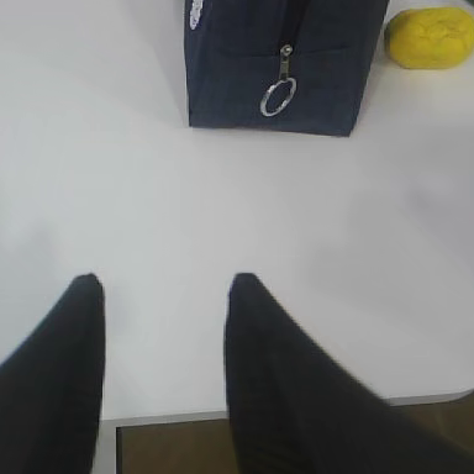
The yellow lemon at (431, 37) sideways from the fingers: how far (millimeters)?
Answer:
Approximately 217 millimeters to the right.
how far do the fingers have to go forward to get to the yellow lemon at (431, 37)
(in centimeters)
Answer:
That'd be 39.2 centimeters.
